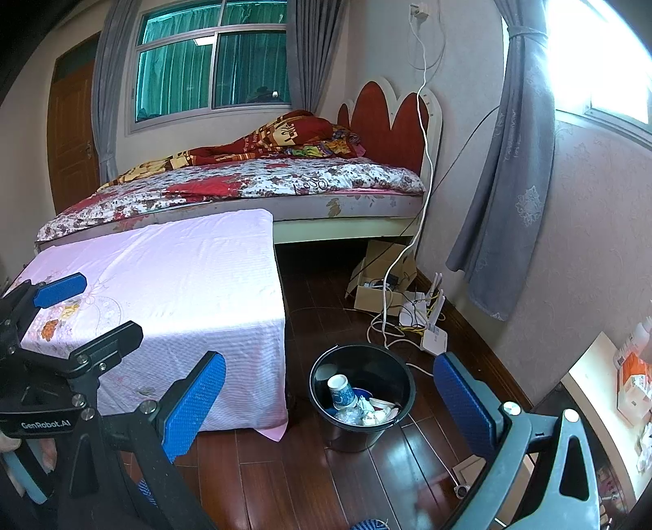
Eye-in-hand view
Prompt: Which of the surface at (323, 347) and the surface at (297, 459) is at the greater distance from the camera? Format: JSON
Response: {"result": "surface at (323, 347)"}

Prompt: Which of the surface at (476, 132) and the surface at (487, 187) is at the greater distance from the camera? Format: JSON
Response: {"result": "surface at (476, 132)"}

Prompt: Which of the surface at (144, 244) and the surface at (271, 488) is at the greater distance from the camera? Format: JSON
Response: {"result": "surface at (144, 244)"}

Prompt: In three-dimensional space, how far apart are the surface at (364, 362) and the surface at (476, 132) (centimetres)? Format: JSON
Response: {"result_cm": 92.8}

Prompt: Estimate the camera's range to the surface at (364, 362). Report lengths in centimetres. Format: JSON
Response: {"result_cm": 63.3}

